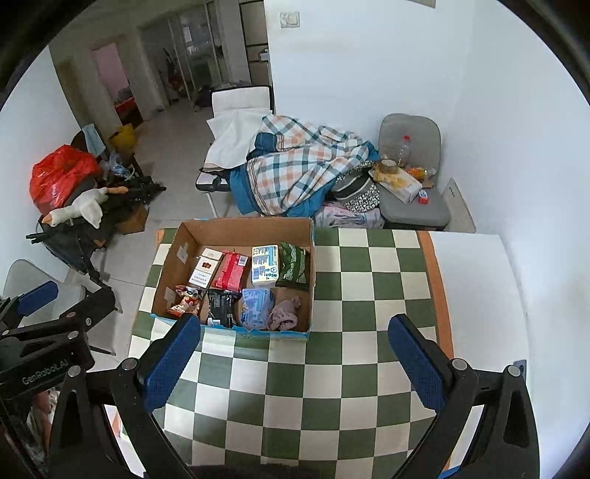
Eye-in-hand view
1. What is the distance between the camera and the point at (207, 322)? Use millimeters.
470mm.
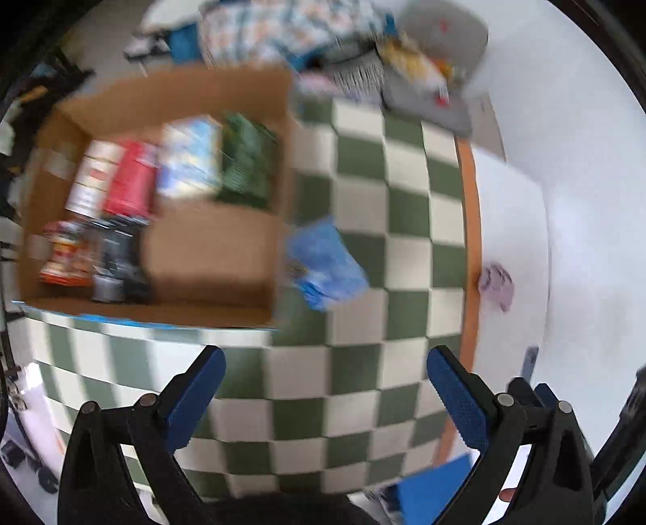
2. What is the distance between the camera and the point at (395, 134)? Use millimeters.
324mm.
